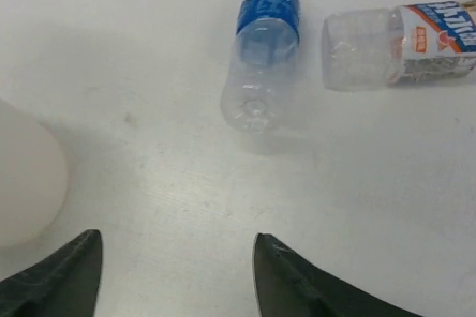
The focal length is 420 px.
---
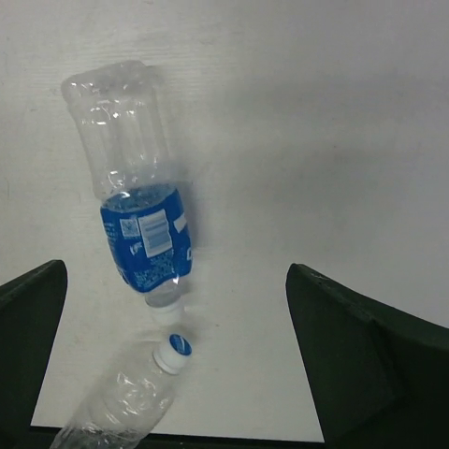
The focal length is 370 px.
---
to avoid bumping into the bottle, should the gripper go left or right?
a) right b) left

a

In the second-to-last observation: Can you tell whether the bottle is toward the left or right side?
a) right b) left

a

